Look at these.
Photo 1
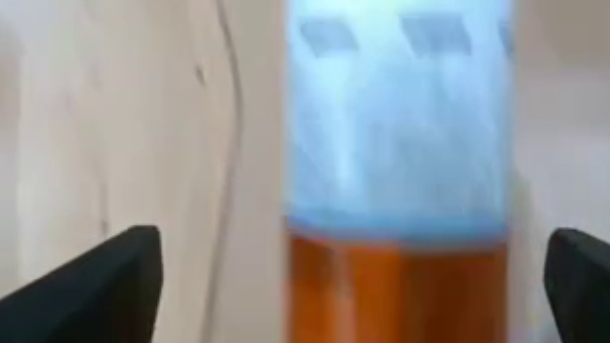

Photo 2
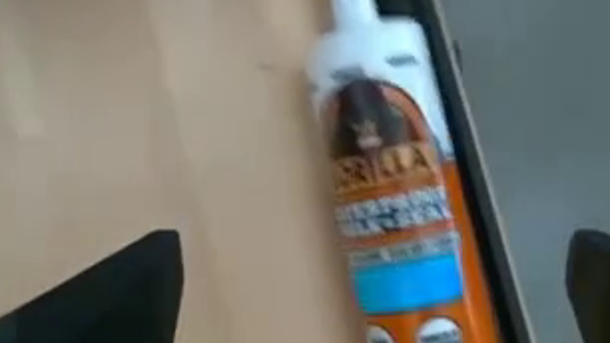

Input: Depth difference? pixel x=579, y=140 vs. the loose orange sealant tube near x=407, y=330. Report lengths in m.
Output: Approx. 1.136 m
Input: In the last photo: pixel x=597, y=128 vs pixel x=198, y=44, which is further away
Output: Pixel x=597, y=128
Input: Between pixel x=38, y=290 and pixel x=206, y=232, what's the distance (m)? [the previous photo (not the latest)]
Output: Approx. 0.171 m
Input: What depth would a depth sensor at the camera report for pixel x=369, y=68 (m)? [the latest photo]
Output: Approx. 0.233 m
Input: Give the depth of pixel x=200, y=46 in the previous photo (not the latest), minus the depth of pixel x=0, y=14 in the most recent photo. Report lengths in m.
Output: 0.046 m
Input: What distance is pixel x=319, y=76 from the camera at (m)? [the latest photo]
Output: Approx. 0.242 m
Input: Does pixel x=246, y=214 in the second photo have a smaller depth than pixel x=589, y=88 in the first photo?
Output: No
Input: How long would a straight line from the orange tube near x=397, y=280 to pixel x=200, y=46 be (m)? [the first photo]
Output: Approx. 0.190 m
